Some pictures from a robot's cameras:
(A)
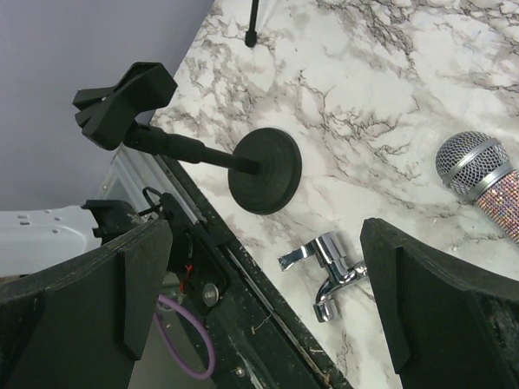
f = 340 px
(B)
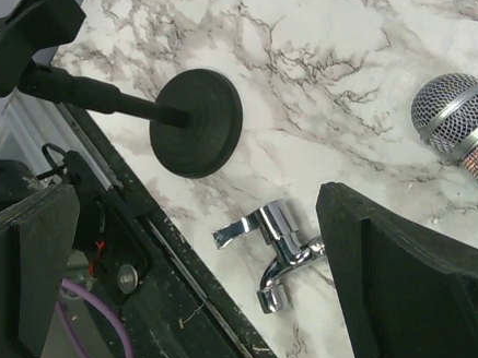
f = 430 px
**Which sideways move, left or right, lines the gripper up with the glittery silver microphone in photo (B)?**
right

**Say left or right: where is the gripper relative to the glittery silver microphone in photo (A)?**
left

